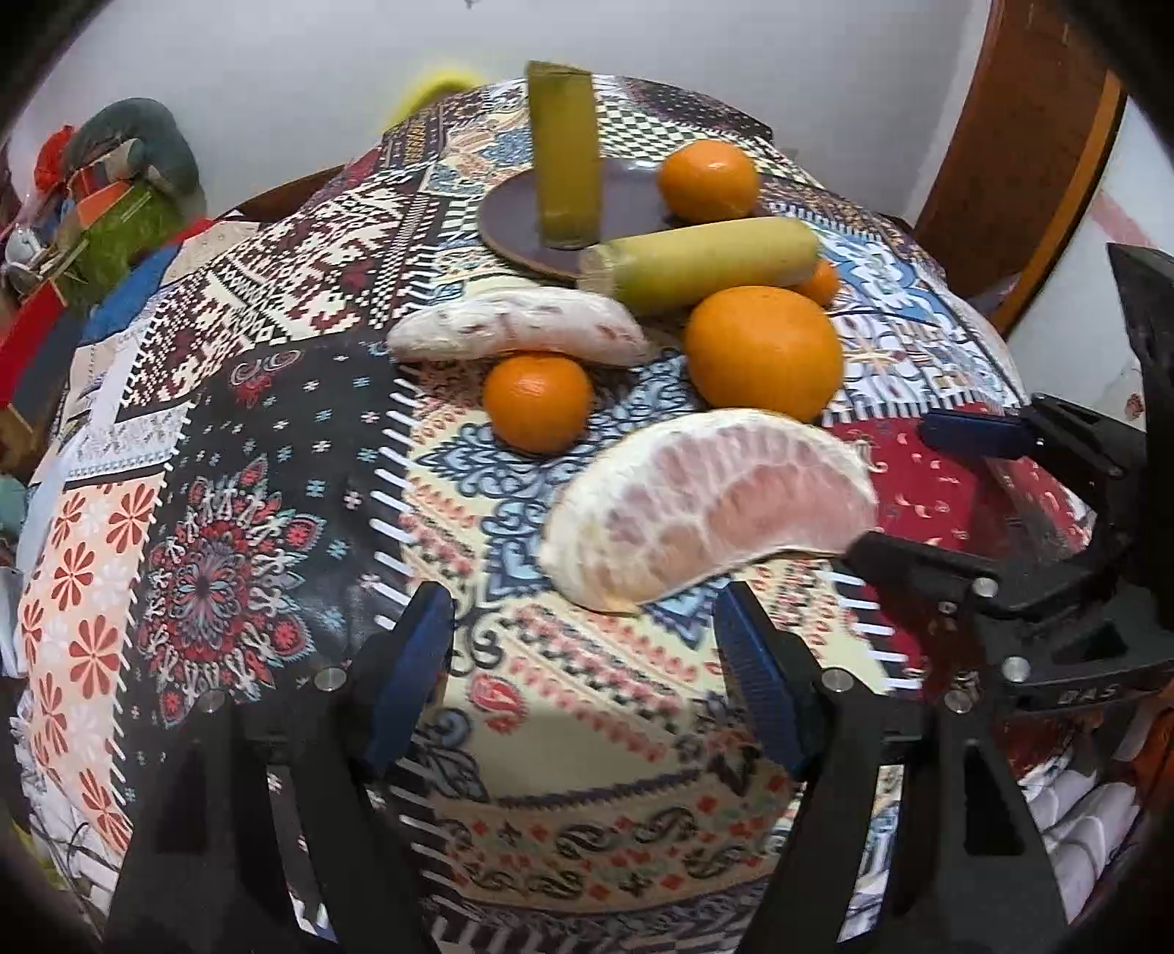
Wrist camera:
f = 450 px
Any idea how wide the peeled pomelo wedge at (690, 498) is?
About 0.047 metres
